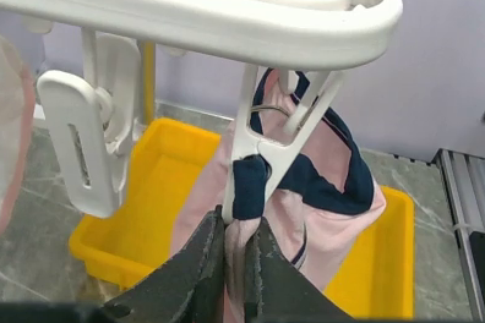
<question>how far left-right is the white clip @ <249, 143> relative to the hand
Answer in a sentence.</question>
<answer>The arm's lateral step to align the jaws with the white clip @ <249, 143> is 3 mm right.</answer>
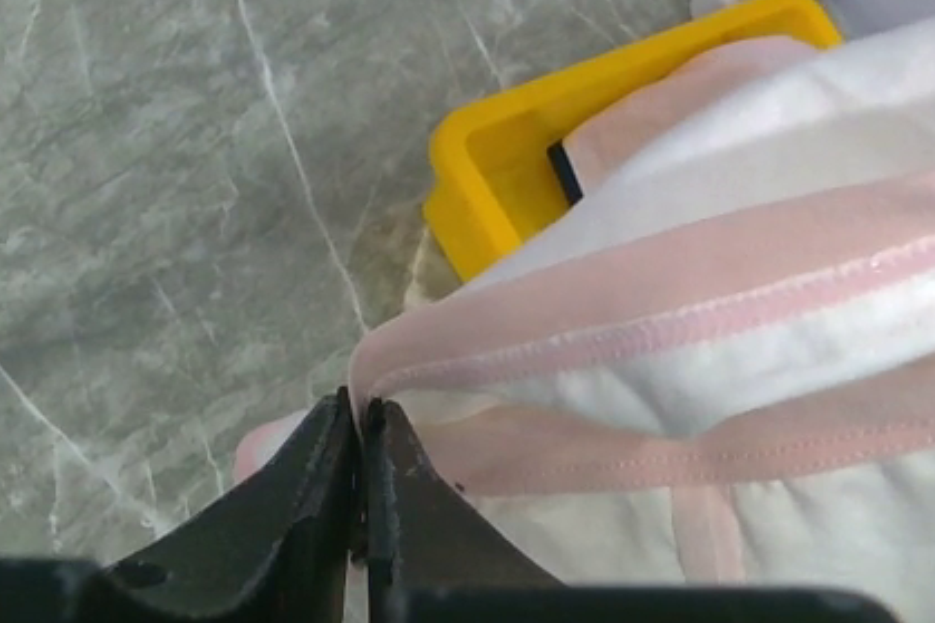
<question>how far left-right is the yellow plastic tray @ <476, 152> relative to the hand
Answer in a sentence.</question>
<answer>The arm's lateral step to align the jaws with the yellow plastic tray @ <476, 152> is 37 mm right.</answer>
